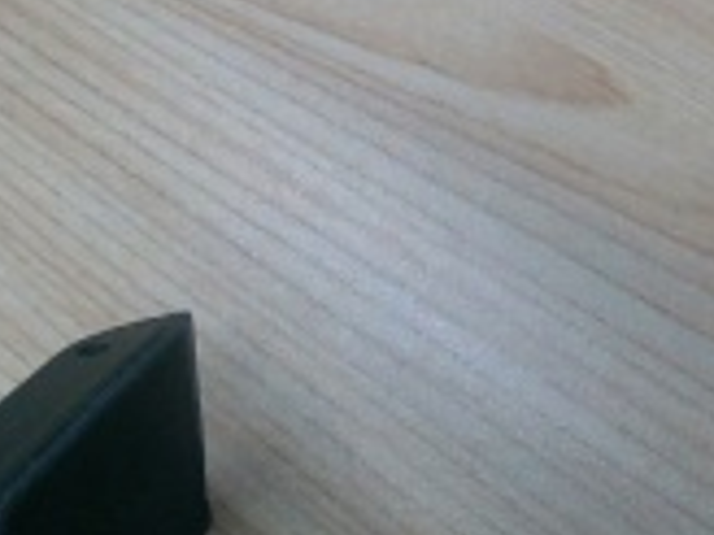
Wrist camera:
How do the point at [363, 463] and the point at [616, 32] compare, which is closer to the camera? Format: JSON
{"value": "point at [363, 463]"}

For this image, determine the depth of the point at [620, 411]. Report lengths in inches. Format: JSON
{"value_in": 4.0}

Could you figure out which of the point at [280, 376] and the point at [346, 76] is farther away? Format: JSON
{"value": "point at [346, 76]"}

Please tell me the depth of the point at [106, 176] as seen from the camera. Report lengths in inches. Format: JSON
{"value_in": 5.1}

What's the camera depth reading for the point at [650, 41] in inches? Format: JSON
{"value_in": 5.1}

Tell me how far it is between the point at [363, 463] and the point at [616, 32]. Report lengths in inches. Format: JSON
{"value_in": 2.8}

